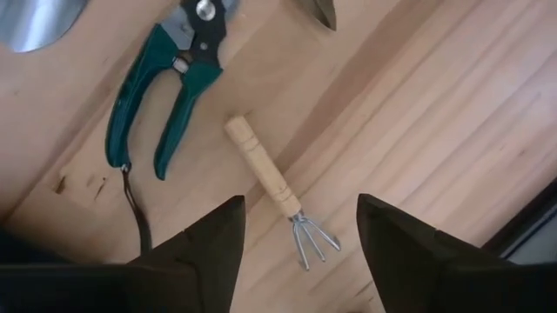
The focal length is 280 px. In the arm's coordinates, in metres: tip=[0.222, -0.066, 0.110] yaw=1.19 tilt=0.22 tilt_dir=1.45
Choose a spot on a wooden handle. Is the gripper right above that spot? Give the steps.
Wooden handle: at (238, 129)
Where the gripper would land: (258, 138)
Offset right in the image: about -0.014 m
Offset up in the image: about 0.007 m
Image right, in the arm's axes = (cos(yaw), sin(yaw)) = (cos(1.19), sin(1.19)) = (0.372, 0.928)
Image up, in the arm's axes = (-sin(yaw), cos(yaw)) = (-0.928, 0.372)
Move = offset right * image right + offset up * image up = -0.014 * (0.372, 0.928) + 0.007 * (-0.928, 0.372) = (-0.012, -0.010) m
New position = tip + move = (0.222, -0.066) + (-0.012, -0.010) = (0.210, -0.076) m
Distance to move = sqrt((-0.012)^2 + (-0.010)^2) = 0.016 m
Lined up (within 0.02 m)? 0.016 < 0.02, so yes
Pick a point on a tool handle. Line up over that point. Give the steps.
Tool handle: at (202, 74)
Where the gripper would land: (258, 138)
Offset right in the image: about -0.037 m
Offset up in the image: about 0.048 m
Image right, in the arm's axes = (cos(yaw), sin(yaw)) = (cos(1.19), sin(1.19)) = (0.372, 0.928)
Image up, in the arm's axes = (-sin(yaw), cos(yaw)) = (-0.928, 0.372)
Move = offset right * image right + offset up * image up = -0.037 * (0.372, 0.928) + 0.048 * (-0.928, 0.372) = (-0.058, -0.016) m
New position = tip + move = (0.222, -0.066) + (-0.058, -0.016) = (0.164, -0.082) m
Distance to move = sqrt((-0.058)^2 + (-0.016)^2) = 0.060 m
Lined up already (within 0.02 m)? 0.060 >= 0.02, so no
